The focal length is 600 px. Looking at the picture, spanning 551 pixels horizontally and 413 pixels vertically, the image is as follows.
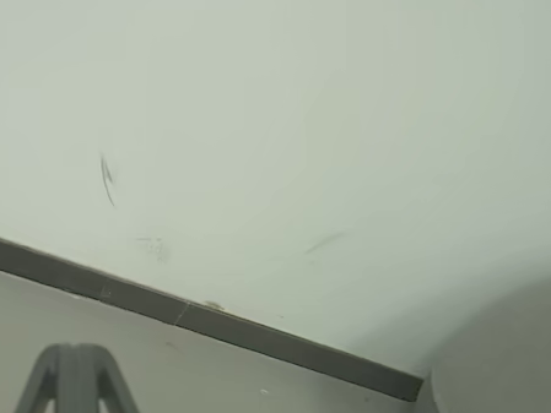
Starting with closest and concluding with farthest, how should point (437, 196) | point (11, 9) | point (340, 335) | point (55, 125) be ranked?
point (11, 9) < point (55, 125) < point (437, 196) < point (340, 335)

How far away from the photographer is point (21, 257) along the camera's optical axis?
2.177 ft

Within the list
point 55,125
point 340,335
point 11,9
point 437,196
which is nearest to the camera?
point 11,9

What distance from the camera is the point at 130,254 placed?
0.685 meters

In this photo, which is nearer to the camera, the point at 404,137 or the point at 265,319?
the point at 404,137

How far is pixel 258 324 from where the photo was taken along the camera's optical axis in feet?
2.522

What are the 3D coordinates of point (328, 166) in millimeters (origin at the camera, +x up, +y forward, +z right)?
(39, 647, 49)

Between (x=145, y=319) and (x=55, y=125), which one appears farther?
(x=145, y=319)

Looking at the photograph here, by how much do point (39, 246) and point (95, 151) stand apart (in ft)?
0.483

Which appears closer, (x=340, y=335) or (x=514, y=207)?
(x=514, y=207)

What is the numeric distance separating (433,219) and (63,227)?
1.285 feet

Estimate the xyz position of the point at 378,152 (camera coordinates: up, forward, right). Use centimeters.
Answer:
(5.0, 64.5, 9.4)

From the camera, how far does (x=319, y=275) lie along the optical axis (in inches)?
28.77

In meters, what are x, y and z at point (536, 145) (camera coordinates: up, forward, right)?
(0.054, 0.658, 0.234)

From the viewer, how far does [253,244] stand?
0.695 meters

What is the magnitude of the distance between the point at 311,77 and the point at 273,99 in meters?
0.037

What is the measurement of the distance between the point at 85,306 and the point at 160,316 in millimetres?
96

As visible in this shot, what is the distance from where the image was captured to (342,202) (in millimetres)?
676

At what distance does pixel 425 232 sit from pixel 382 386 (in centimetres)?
25.5

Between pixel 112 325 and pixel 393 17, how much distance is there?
425 mm

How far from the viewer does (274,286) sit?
0.733 metres

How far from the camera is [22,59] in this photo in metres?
0.541

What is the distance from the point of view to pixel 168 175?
631 mm
